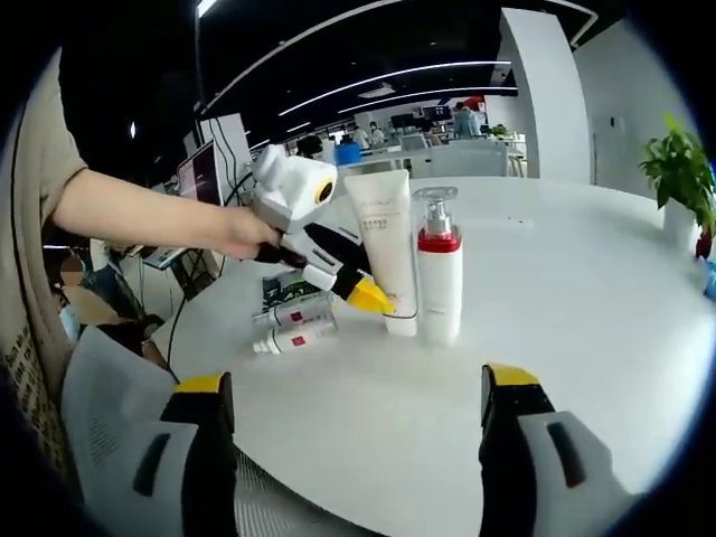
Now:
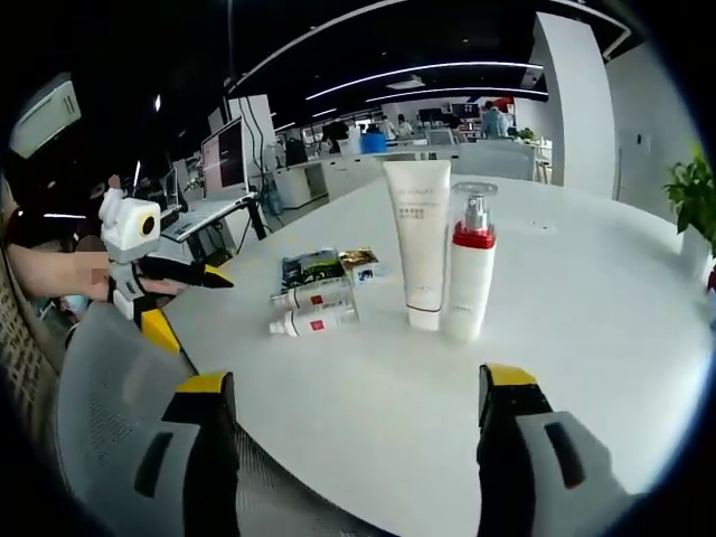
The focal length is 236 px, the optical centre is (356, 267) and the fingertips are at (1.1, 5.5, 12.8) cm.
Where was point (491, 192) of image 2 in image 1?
[451, 196]
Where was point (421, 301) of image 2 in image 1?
[396, 309]
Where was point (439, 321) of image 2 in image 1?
[416, 327]
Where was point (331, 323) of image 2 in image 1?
[312, 338]
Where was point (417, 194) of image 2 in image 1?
[379, 205]
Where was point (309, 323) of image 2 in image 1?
[290, 340]
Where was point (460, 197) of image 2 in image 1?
[421, 204]
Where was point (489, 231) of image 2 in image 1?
[453, 233]
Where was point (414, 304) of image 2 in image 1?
[390, 313]
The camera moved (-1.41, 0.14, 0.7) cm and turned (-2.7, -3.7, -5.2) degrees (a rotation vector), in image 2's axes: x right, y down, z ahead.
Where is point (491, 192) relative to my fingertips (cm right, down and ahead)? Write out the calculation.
Match in image 1: (451, 196)
Lens distortion: too large to triangulate
Depth: about 15.9 cm
Right of the camera: about 10.8 cm
Down from the camera: about -5.9 cm
From the fingertips = (right, down, depth) - fingertips = (10.8, -5.9, 15.9) - (1.1, 5.5, 12.8) = (9.7, -11.4, 3.1) cm
Between the fingers? no
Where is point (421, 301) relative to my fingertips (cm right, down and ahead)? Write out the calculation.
Match in image 1: (396, 309)
Lens distortion: too large to triangulate
Depth: about 24.3 cm
Right of the camera: about 6.9 cm
Down from the camera: about 3.6 cm
From the fingertips = (right, down, depth) - fingertips = (6.9, 3.6, 24.3) - (1.1, 5.5, 12.8) = (5.8, -1.9, 11.5) cm
Between the fingers? no
